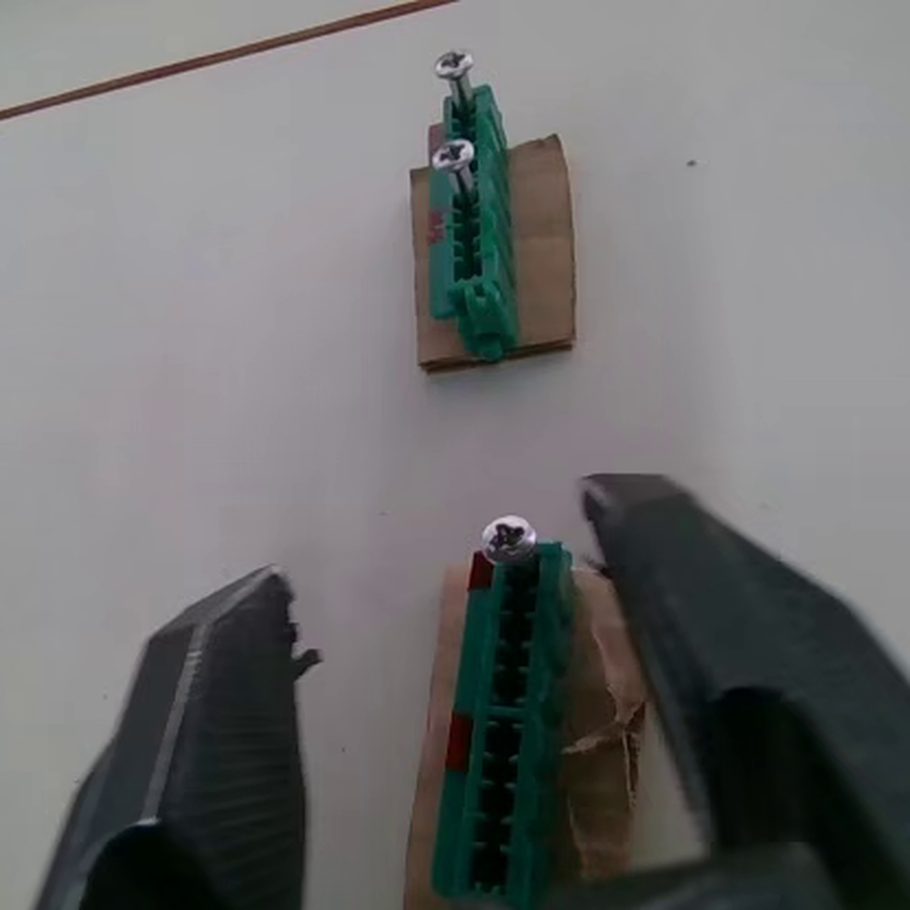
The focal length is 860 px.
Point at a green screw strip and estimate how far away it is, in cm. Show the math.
Pixel: (503, 700)
Edges: (452, 718), (563, 731)
Size in pixels = √((563 - 452)² + (731 - 718)²) = 112 px
Real size ≈ 1.4 cm
Distance from the camera = focal length · real size / size in pixels = 860 · 1.4 / 112 = 10.8 cm
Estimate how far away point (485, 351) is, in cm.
13.5
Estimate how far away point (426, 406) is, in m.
0.136
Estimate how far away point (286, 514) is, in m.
0.138
